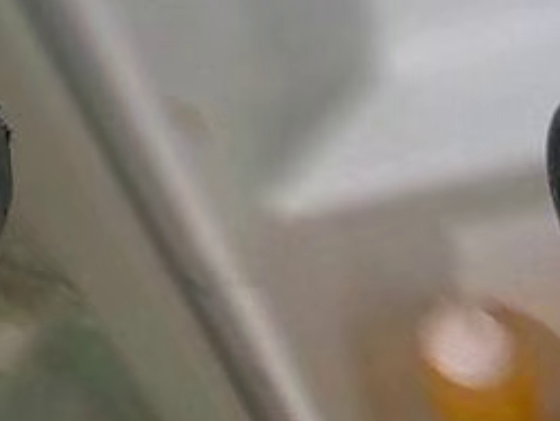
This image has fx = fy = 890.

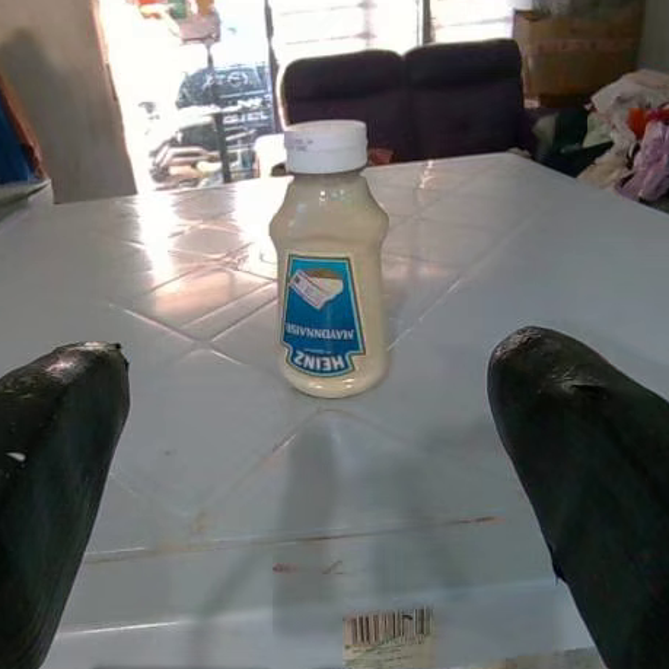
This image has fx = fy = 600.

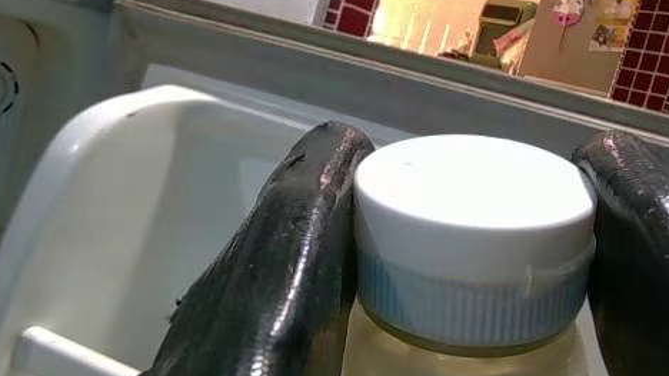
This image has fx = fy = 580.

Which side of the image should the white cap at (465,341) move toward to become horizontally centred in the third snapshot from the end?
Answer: left
